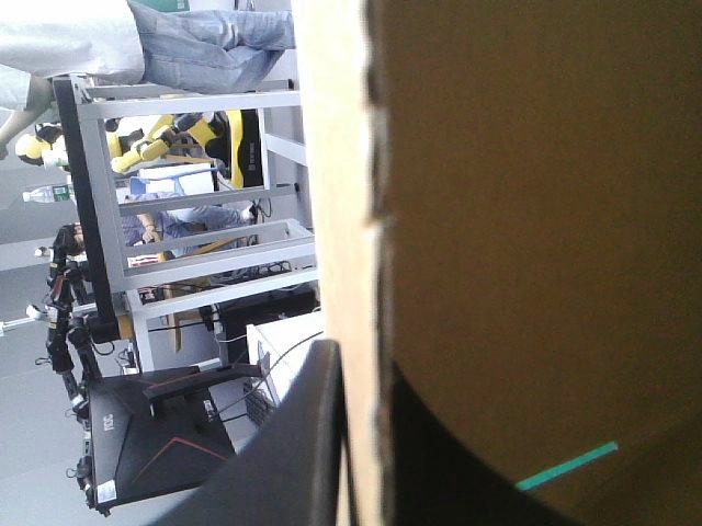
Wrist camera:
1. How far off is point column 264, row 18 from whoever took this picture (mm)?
2271 millimeters
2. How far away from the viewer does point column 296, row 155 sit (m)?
2.733 meters
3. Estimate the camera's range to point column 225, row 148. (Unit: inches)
135.5 inches
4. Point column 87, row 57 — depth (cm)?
181.2 centimeters
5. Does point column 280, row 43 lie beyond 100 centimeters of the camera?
yes
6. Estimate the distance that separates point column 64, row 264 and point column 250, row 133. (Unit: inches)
58.2 inches
